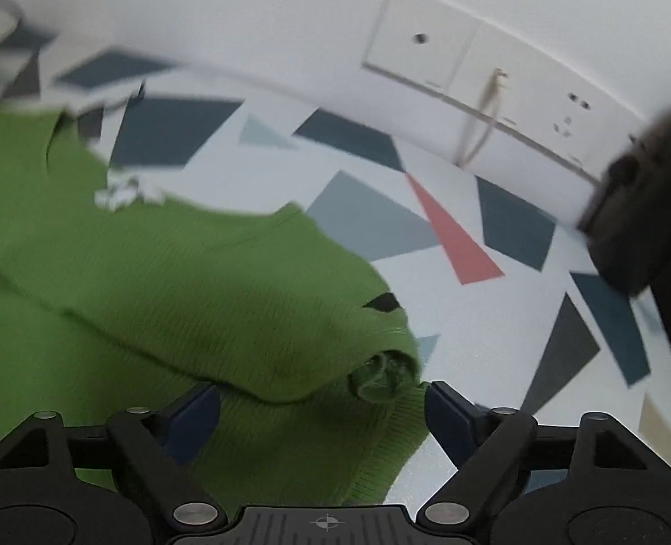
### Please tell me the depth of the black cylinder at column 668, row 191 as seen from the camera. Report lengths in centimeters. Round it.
Around 31 centimeters.

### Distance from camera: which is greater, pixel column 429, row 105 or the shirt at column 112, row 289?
Pixel column 429, row 105 is further.

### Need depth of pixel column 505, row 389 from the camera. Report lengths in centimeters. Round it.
Roughly 25 centimeters from the viewpoint.

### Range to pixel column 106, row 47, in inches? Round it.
About 16 inches from the camera.

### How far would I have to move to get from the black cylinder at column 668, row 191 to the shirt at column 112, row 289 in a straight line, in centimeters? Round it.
Estimated: 45 centimeters.

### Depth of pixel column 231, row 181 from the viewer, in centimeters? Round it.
30 centimeters, roughly.

